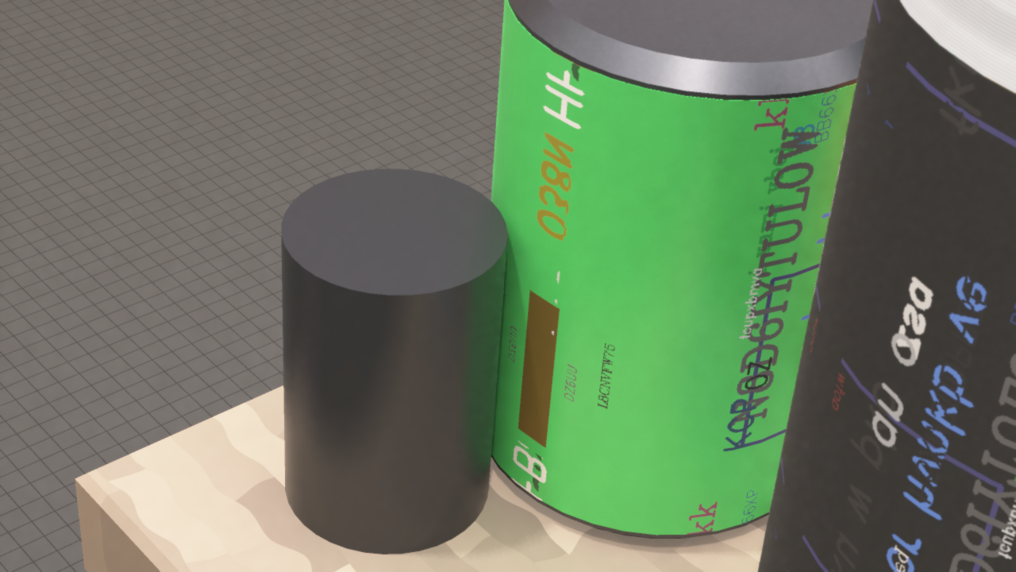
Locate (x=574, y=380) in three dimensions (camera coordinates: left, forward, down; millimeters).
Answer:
(-13, 337, 18)

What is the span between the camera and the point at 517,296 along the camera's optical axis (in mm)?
340

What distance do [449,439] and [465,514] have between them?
2.3 centimetres

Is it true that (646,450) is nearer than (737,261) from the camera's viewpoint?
No

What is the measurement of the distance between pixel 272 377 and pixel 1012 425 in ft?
4.98

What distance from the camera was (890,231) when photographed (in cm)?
22.3

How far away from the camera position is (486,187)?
2.01m

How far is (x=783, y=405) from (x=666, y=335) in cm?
3.4

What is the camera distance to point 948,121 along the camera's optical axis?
20.7 cm

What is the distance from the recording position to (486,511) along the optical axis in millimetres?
362

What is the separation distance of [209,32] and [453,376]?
200.6cm

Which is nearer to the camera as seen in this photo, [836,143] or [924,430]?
[924,430]

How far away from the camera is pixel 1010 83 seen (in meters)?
0.20

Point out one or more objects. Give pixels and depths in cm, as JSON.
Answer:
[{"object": "can", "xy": [662, 247], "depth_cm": 31.3}]

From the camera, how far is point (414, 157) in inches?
80.77

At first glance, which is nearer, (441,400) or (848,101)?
(848,101)

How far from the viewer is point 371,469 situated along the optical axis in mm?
337

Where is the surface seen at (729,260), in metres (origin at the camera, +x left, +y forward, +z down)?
(-0.040, 0.314, -0.004)
